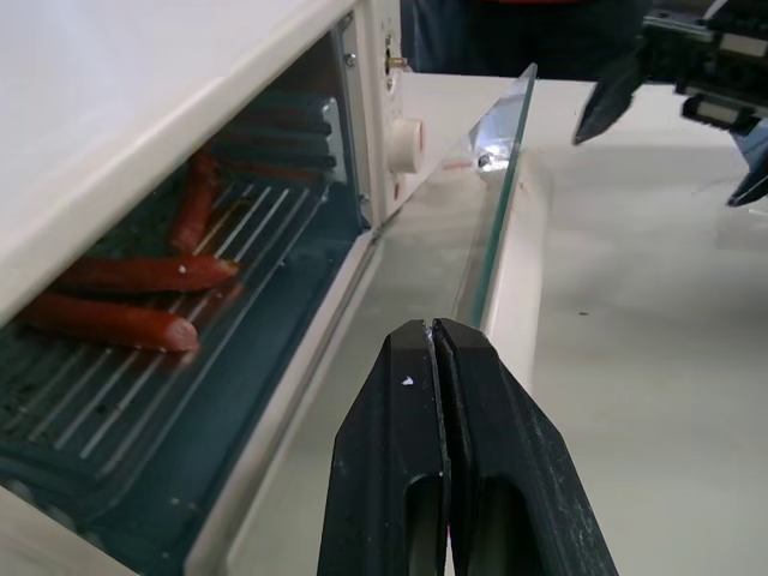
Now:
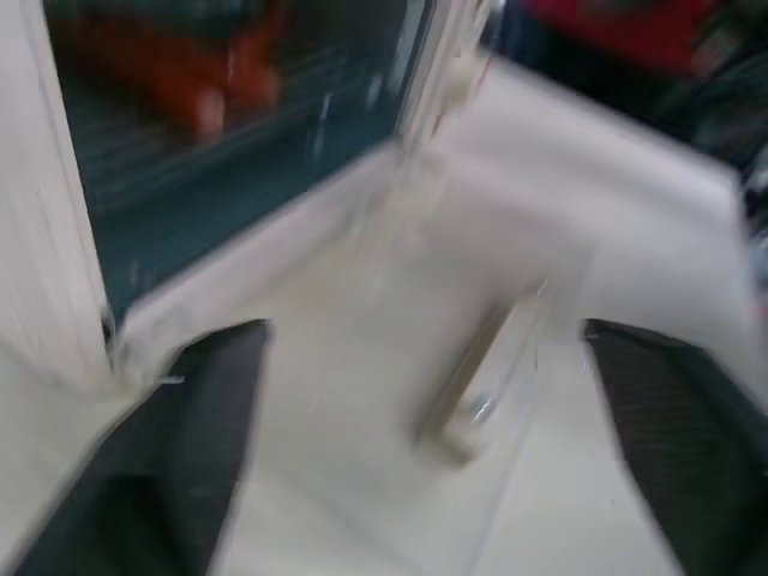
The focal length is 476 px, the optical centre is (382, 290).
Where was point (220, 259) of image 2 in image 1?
[249, 449]
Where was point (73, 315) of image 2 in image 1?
out of view
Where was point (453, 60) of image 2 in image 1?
[385, 130]
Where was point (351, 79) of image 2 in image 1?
[297, 196]
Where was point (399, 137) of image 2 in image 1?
[366, 220]
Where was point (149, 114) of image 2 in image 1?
[127, 345]
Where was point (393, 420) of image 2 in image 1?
hidden
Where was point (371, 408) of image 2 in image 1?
hidden
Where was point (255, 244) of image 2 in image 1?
[274, 412]
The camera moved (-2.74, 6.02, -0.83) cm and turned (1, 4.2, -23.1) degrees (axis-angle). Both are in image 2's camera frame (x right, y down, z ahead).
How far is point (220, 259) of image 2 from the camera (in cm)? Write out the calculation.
Match in image 1: (249, 449)
Lens distortion: small
With the camera's turn undone = (249, 449) rotated by (-1, -4.2, 23.1) degrees = (155, 388)
Shift in y = 388 - 259 = 129 px
Pixels from centre = 388 - 290 = 98 px
Depth = (focal length * move down - pixels from centre * move ahead) / shift = (476 * 6.02 - 98 * (-0.83)) / 129 = (2865.52 - (-81.34)) / 129 = 2946.86 / 129 = 22.8 cm
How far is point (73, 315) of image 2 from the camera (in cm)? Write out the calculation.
Match in image 1: out of view, so can't triangulate
Estimated depth: about 15.3 cm
